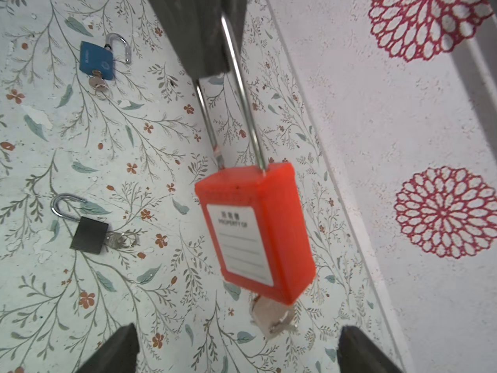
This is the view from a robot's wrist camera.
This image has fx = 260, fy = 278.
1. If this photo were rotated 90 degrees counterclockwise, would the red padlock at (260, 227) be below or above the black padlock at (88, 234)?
above
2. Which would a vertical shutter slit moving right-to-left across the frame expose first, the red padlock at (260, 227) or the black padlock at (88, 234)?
the red padlock
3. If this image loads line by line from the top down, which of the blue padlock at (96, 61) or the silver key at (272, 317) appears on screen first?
the blue padlock
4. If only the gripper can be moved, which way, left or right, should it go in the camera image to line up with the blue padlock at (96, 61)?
left
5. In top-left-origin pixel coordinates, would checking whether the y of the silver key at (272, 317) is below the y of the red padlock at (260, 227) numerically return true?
no
